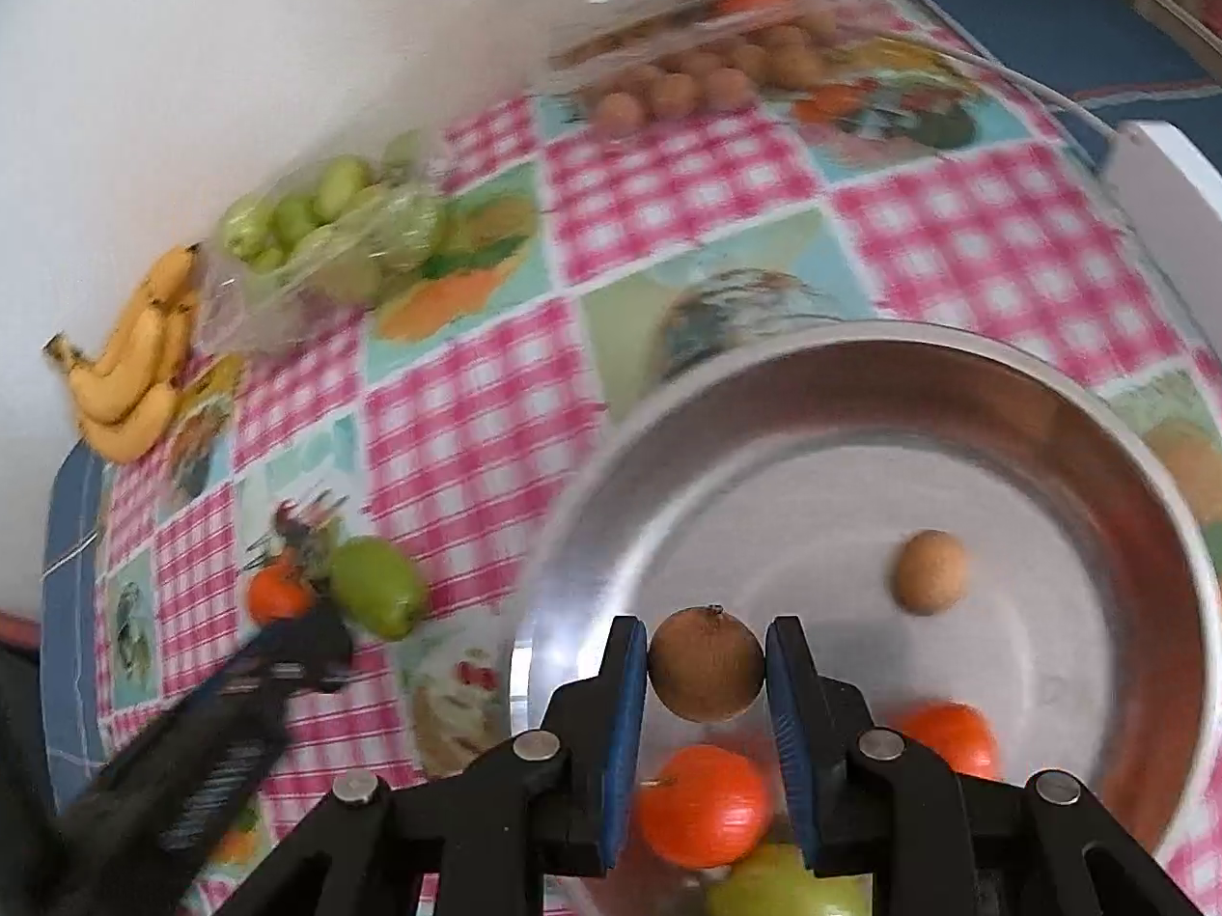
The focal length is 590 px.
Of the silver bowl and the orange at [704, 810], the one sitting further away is the silver bowl.
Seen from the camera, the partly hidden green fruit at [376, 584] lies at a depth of twenty-one centimetres.
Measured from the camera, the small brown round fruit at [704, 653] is twelve centimetres away.
